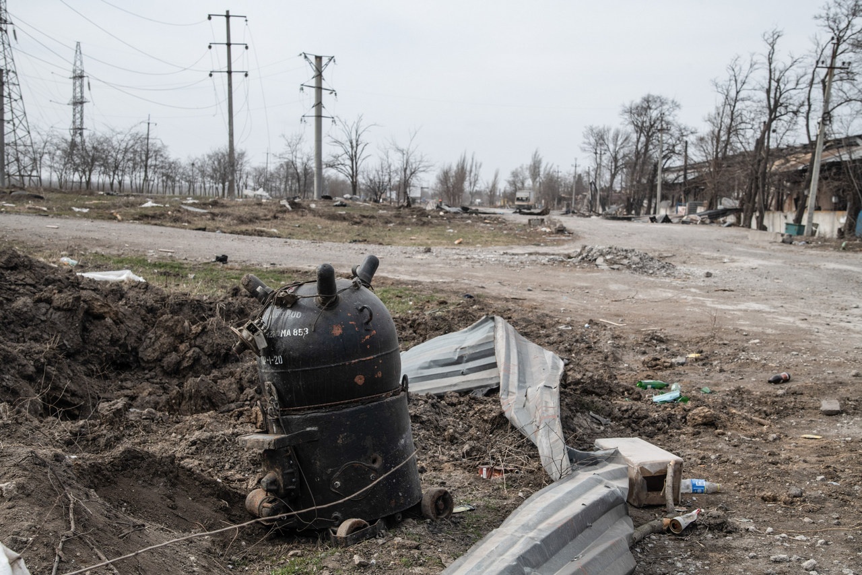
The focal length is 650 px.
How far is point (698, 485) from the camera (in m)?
4.773
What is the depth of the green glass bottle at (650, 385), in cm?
732.4
